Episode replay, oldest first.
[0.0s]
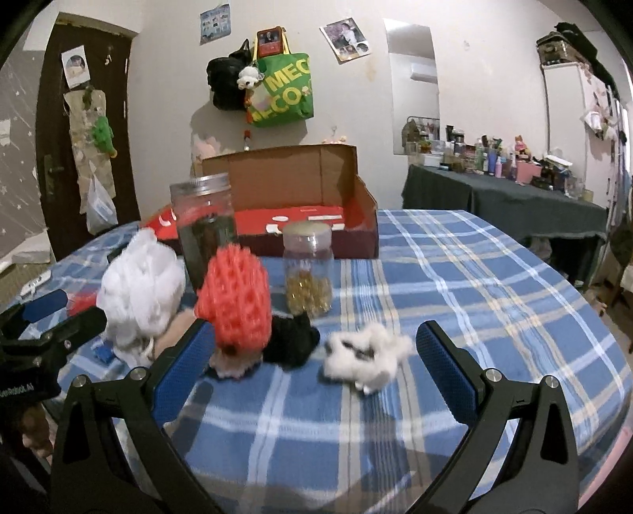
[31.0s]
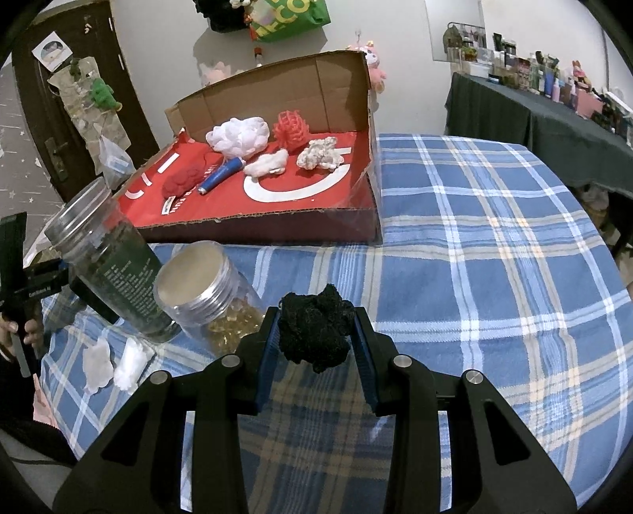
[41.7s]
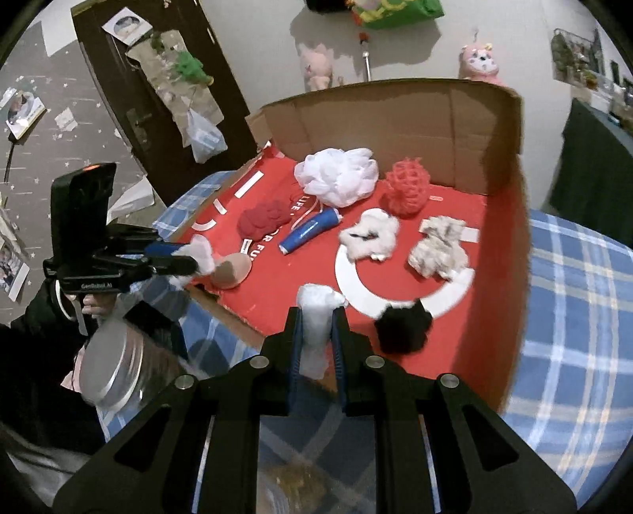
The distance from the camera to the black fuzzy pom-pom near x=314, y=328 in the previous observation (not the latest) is 95 mm.
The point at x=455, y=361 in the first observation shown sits 70 mm from the camera.
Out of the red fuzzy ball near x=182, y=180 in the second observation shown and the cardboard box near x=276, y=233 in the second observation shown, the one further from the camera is the red fuzzy ball.
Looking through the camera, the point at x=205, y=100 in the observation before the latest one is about 350 mm away.
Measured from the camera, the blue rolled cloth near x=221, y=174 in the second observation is 313 mm away.
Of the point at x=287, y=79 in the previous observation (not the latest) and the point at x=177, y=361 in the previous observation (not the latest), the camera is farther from the point at x=287, y=79 in the previous observation (not the latest).
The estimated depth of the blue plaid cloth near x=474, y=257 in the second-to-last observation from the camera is 158 mm.
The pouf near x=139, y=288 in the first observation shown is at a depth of 146 mm.
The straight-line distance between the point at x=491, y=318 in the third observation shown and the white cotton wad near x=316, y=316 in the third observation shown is 129 mm.
